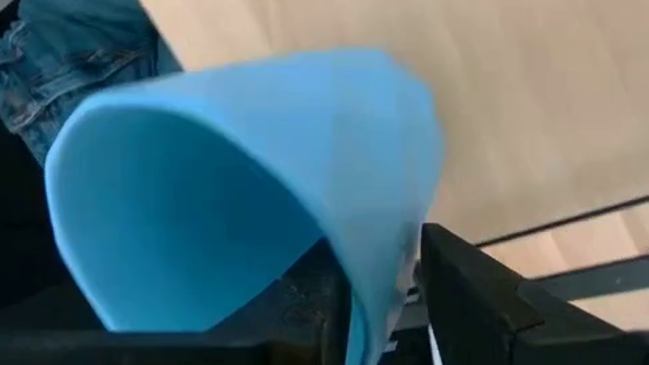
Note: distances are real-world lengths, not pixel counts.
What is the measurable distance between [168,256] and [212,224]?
1.7 cm

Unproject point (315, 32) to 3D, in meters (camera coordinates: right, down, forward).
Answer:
(-0.003, -0.059, 0.168)

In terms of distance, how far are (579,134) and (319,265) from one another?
0.108 m

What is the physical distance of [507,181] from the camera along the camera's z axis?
0.518 feet

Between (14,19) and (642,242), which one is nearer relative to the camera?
(642,242)

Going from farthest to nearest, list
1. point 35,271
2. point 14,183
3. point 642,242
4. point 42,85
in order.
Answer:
point 35,271 → point 14,183 → point 42,85 → point 642,242

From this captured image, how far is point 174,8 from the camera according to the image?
0.630 ft

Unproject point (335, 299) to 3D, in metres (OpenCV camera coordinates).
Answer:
(0.002, 0.019, 0.072)

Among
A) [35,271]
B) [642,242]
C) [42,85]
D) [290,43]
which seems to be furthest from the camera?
[35,271]

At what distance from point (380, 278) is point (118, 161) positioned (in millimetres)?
74

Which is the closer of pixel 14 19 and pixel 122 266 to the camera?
pixel 122 266

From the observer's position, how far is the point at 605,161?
13.8 centimetres

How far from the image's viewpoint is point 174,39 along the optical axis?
7.87 inches

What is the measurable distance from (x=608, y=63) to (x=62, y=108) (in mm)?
527

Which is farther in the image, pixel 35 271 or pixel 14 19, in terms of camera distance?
pixel 35 271

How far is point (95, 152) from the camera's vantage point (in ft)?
0.360

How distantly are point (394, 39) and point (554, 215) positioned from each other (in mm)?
88

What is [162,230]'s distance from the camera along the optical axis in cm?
13.3

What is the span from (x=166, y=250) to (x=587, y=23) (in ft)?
0.474

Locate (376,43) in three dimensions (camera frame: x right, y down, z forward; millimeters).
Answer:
(19, -51, 158)

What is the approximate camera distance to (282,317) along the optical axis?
0.062 metres

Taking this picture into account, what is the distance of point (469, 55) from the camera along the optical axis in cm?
14.4

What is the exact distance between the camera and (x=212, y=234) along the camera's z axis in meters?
0.144
